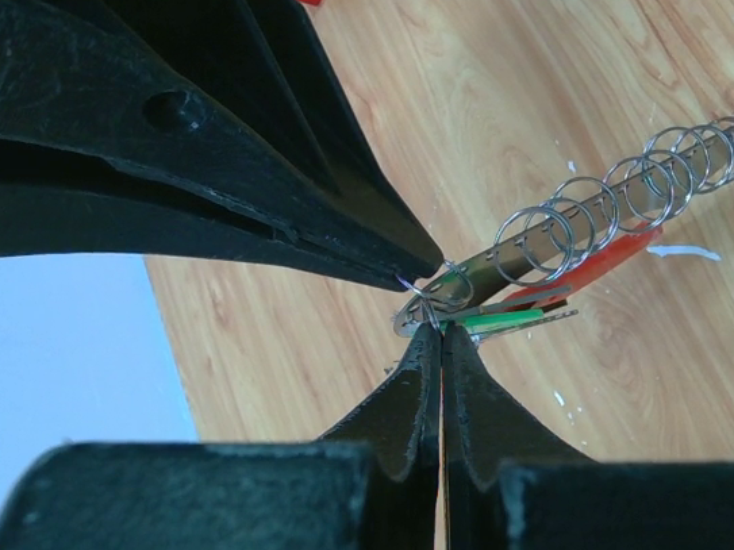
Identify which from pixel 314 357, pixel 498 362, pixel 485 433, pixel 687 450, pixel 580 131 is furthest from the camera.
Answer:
pixel 314 357

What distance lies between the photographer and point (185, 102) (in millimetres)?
101

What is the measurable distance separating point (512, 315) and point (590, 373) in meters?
0.155

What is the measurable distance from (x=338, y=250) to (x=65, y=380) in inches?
25.16

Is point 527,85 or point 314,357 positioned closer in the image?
point 527,85

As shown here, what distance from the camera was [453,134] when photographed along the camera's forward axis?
1.152ft

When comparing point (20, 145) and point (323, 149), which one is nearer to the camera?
point (20, 145)

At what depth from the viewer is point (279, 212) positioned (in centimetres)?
12.2

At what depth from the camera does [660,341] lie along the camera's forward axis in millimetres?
263

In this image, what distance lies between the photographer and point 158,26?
116mm

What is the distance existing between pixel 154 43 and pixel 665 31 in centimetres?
22.5

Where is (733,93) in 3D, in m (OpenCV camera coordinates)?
(0.154, -0.077, 0.225)

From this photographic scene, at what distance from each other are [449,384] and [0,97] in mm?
78

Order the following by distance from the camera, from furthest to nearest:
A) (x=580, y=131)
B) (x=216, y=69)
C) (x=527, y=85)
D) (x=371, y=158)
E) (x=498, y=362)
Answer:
(x=498, y=362), (x=527, y=85), (x=580, y=131), (x=371, y=158), (x=216, y=69)

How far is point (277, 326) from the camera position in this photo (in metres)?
0.538

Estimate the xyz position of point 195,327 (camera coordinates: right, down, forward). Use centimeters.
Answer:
(-18.6, 5.8, 67.9)

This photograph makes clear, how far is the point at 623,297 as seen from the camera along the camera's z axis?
275 millimetres

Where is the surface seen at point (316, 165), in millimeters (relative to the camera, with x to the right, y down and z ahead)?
(-11, -25, 134)

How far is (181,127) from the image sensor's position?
102mm

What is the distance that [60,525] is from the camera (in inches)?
1.34

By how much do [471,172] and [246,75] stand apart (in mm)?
231

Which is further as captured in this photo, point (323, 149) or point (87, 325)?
point (87, 325)

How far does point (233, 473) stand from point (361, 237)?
10.2 centimetres
